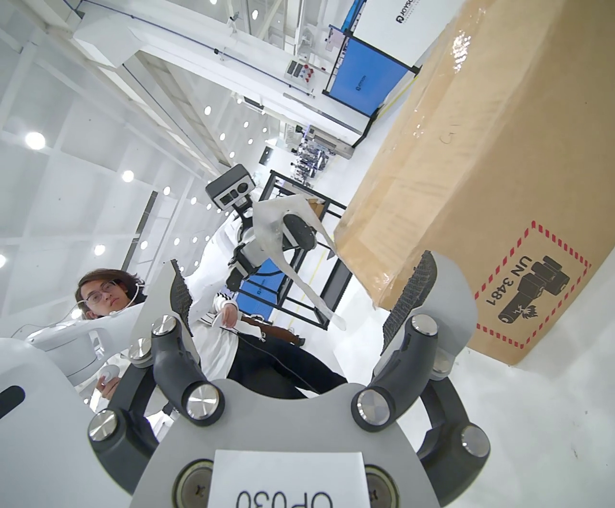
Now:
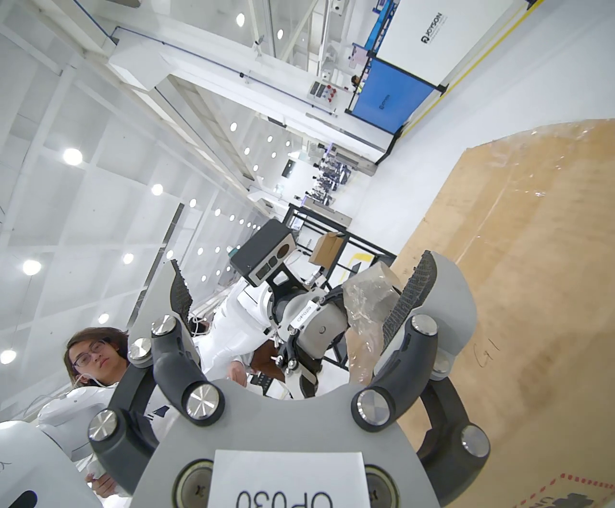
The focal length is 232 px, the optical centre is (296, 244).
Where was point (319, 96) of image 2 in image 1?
[297, 76]
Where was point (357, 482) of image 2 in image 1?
on the gripper
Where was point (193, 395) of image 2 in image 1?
on the gripper
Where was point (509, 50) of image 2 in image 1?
hidden
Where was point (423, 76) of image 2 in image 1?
[398, 57]
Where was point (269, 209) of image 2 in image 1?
hidden
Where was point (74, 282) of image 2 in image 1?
[43, 275]
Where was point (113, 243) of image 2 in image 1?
[82, 233]
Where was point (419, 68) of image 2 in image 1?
[393, 49]
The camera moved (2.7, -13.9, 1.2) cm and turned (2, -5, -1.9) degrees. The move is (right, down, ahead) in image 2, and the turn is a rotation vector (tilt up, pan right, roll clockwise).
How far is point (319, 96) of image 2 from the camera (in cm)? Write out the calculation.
Same point in image 1: (297, 76)
Lens distortion: small
Corrected for the turn = (297, 76) rotated by (-2, 5, 1.9) degrees = (322, 88)
Disparity in y = 88 - 96 = -8 px, too small to triangulate
Depth ≈ 356.0 cm
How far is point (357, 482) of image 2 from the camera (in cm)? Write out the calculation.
Same point in image 1: it moves with the camera, so can't triangulate
Depth ≈ 4.2 cm
